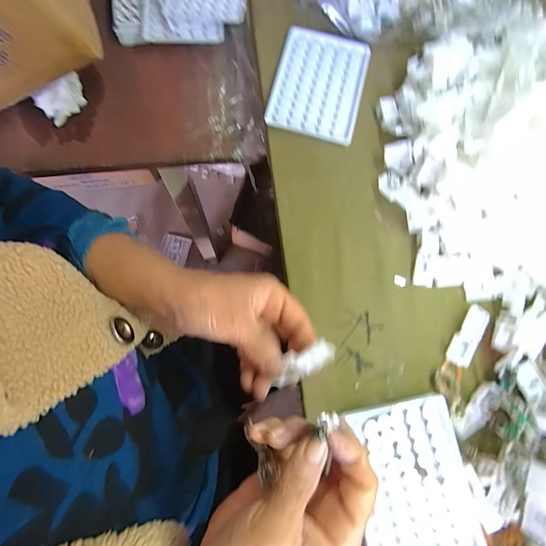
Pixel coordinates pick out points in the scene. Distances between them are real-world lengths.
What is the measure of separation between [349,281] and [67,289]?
24.3 centimetres

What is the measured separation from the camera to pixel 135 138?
404 mm

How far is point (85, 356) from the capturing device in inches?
9.07

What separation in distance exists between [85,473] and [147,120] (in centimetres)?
37.5

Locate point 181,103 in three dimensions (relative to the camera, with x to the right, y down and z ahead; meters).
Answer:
(-0.112, -0.208, 0.413)

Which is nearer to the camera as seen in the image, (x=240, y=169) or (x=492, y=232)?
(x=492, y=232)

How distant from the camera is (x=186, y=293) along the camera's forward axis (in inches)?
10.30

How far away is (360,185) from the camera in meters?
0.352

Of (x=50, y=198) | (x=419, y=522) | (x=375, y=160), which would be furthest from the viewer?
(x=375, y=160)

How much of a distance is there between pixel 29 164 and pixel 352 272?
388 millimetres

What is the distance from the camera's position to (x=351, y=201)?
350mm

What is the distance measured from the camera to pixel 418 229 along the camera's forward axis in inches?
13.27

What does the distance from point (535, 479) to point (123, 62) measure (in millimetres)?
609

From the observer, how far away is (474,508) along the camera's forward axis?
284 millimetres

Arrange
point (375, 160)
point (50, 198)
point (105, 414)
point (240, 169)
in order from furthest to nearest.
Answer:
point (240, 169)
point (375, 160)
point (50, 198)
point (105, 414)

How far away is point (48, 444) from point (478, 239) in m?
0.383

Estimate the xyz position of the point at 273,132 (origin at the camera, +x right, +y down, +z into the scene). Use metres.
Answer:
(0.000, -0.151, 0.361)

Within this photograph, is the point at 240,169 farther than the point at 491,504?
Yes

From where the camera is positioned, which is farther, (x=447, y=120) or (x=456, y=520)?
(x=447, y=120)

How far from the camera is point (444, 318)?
1.076 ft

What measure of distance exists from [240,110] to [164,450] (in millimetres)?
377

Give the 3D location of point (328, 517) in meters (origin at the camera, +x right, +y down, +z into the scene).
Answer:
(0.033, 0.144, 0.196)

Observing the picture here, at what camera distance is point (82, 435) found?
0.727 feet
